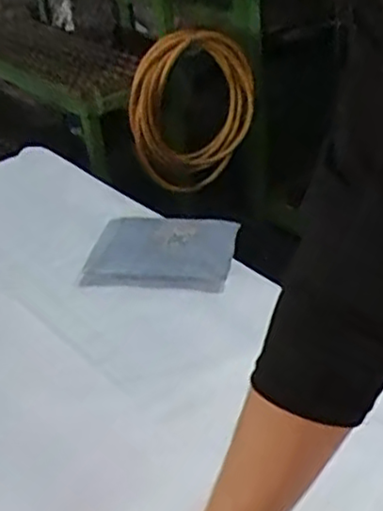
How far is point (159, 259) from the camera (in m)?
0.783
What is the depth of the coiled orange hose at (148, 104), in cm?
171.1
